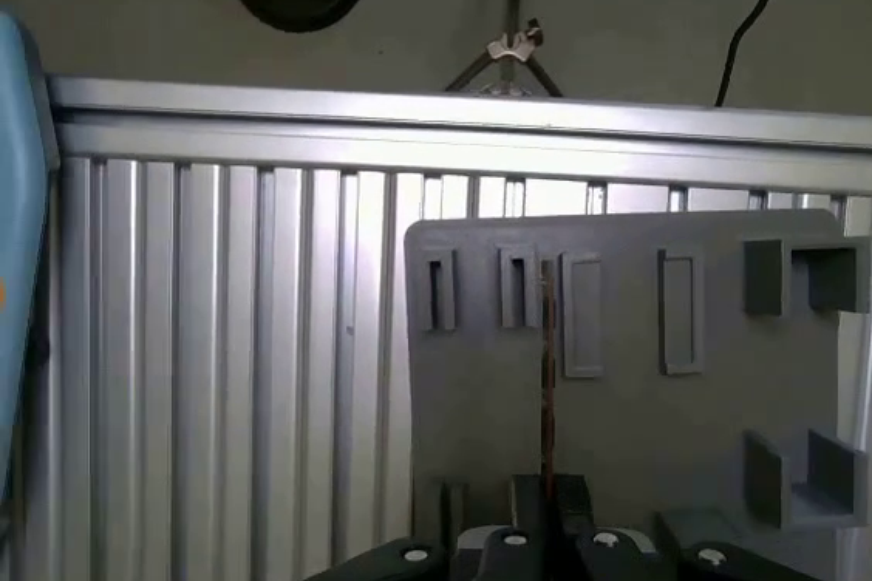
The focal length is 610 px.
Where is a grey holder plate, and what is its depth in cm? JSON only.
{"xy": [699, 317], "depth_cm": 28.3}
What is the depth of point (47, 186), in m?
0.263
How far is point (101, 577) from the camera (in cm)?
30.2
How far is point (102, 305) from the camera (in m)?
0.295
